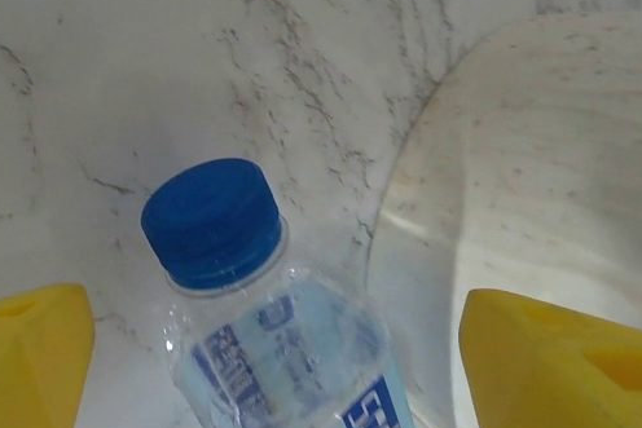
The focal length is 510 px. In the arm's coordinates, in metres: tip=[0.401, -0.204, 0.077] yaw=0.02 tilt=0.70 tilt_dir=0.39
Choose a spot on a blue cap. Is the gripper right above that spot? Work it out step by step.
Blue cap: at (211, 224)
Spot straight below the gripper: (207, 260)
Gap right in the image ~ 0.003 m
Gap up in the image ~ 0.007 m
Image right, in the arm's axes = (cos(yaw), sin(yaw)) = (cos(0.02), sin(0.02)) = (1.000, 0.020)
Image up, in the arm's axes = (-sin(yaw), cos(yaw)) = (-0.020, 1.000)
Move = gap right * image right + gap up * image up = 0.003 * (1.000, 0.020) + 0.007 * (-0.020, 1.000) = (0.003, 0.007) m
Target = tip + move = (0.401, -0.204) + (0.003, 0.007) = (0.404, -0.197) m
Distance to move = sqrt(0.003**2 + 0.007**2) = 0.008 m
Lined up (within 0.02 m)? 0.008 < 0.02, so yes
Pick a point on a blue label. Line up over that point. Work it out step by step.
Blue label: at (372, 422)
Spot straight below the gripper: (207, 260)
Gap right in the image ~ 0.039 m
Gap up in the image ~ -0.054 m
Image right, in the arm's axes = (cos(yaw), sin(yaw)) = (cos(0.02), sin(0.02)) = (1.000, 0.020)
Image up, in the arm's axes = (-sin(yaw), cos(yaw)) = (-0.020, 1.000)
Move = gap right * image right + gap up * image up = 0.039 * (1.000, 0.020) + (-0.054) * (-0.020, 1.000) = (0.040, -0.053) m
Target = tip + move = (0.401, -0.204) + (0.040, -0.053) = (0.441, -0.257) m
Distance to move = sqrt(0.040**2 + (-0.053)**2) = 0.066 m
Lined up before the move (within 0.02 m)? 0.066 >= 0.02, so no
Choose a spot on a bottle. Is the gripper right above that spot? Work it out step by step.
Bottle: at (286, 370)
Spot straight below the gripper: (207, 260)
Gap right in the image ~ 0.019 m
Gap up in the image ~ -0.035 m
Image right, in the arm's axes = (cos(yaw), sin(yaw)) = (cos(0.02), sin(0.02)) = (1.000, 0.020)
Image up, in the arm's axes = (-sin(yaw), cos(yaw)) = (-0.020, 1.000)
Move = gap right * image right + gap up * image up = 0.019 * (1.000, 0.020) + (-0.035) * (-0.020, 1.000) = (0.020, -0.035) m
Target = tip + move = (0.401, -0.204) + (0.020, -0.035) = (0.421, -0.239) m
Distance to move = sqrt(0.020**2 + (-0.035)**2) = 0.040 m
Lined up (within 0.02 m)? 0.040 >= 0.02, so no
